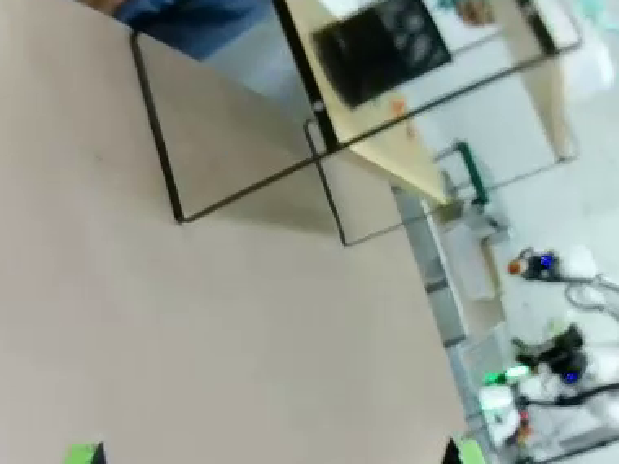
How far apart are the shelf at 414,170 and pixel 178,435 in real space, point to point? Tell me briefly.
It's about 418 mm.
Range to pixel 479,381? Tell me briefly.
The depth is 2588 mm.
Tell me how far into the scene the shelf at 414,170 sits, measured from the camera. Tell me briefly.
690 mm, roughly.
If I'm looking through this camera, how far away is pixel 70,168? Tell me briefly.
Maybe 445 mm.
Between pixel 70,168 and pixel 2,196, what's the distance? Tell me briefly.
About 84 mm.
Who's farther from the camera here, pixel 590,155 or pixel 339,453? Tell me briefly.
Pixel 590,155 is the farther one.
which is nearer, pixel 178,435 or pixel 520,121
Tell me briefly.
Should be pixel 178,435.
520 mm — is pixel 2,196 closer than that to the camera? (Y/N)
Y
